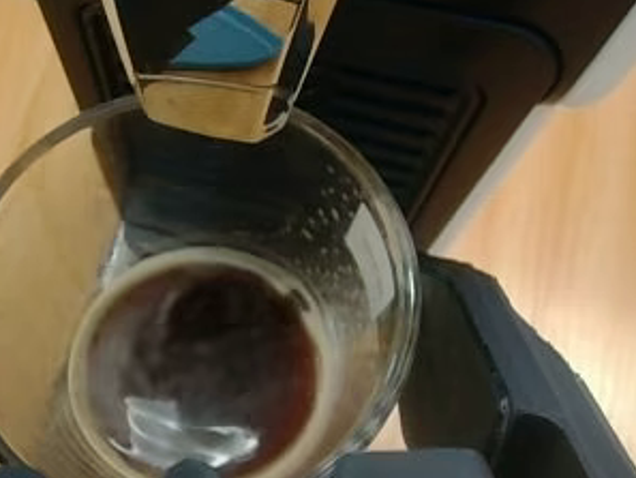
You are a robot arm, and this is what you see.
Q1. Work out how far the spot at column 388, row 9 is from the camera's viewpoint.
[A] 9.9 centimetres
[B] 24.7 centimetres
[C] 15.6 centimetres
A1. A

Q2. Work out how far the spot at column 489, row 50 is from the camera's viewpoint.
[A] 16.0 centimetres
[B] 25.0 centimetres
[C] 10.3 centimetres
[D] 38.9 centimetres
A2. C

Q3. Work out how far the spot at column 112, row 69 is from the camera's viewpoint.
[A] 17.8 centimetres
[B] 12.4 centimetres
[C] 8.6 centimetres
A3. B

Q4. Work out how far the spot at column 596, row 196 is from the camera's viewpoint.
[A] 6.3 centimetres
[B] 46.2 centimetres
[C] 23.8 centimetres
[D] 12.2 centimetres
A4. C

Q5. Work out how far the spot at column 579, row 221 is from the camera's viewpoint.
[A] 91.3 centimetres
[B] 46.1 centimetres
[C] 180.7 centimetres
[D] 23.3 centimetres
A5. D

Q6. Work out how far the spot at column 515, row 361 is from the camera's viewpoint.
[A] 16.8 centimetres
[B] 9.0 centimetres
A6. B

